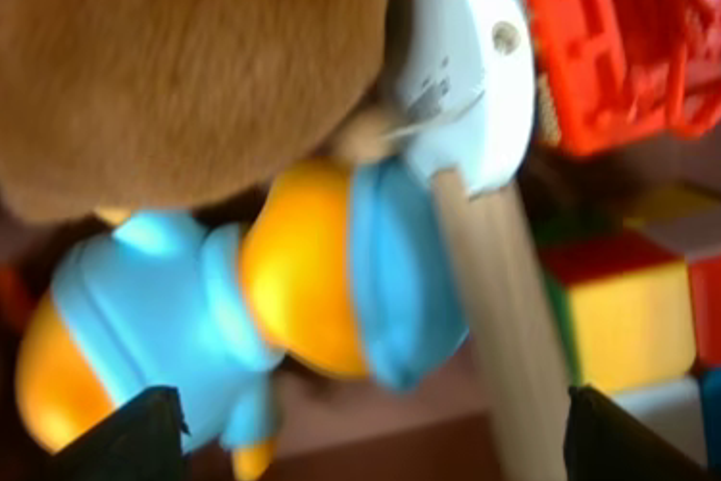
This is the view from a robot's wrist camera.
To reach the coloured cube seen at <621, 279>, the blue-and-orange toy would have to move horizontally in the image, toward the right.
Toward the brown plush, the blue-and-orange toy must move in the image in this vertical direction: up.
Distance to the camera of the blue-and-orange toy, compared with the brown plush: farther.
